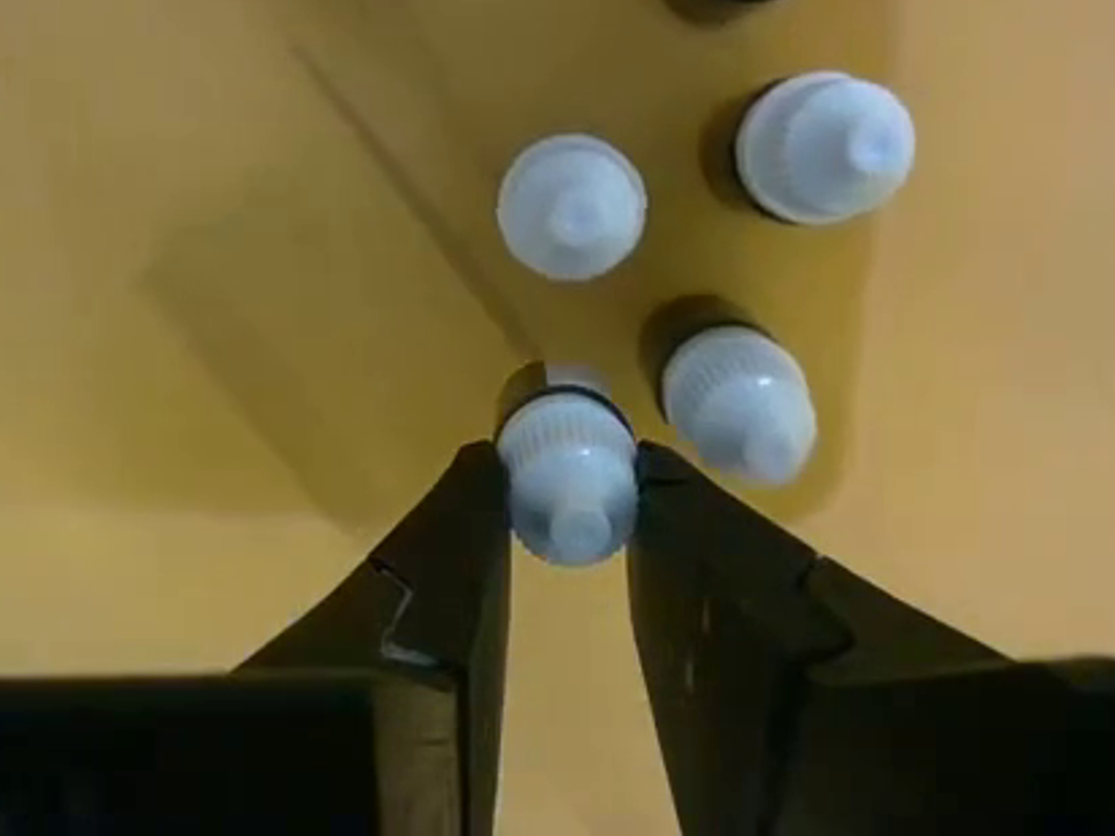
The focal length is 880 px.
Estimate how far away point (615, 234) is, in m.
0.101
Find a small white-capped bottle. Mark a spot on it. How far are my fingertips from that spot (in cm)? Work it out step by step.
Where the fingertips would meet: at (582, 494), depth ≈ 10.9 cm
Small white-capped bottle: at (824, 144), depth ≈ 9.4 cm
Ahead = object depth - fingertip depth = 9.4 - 10.9 = -1.5 cm
Right of the fingertips ≈ 2.5 cm
Down from the fingertips ≈ -4.0 cm
Distance = sqrt(ahead^2 + right^2 + down^2) = sqrt((-1.5)^2 + 2.5^2 + (-4.0)^2) = 4.9 cm
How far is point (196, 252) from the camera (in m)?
0.144
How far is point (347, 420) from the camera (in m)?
0.148
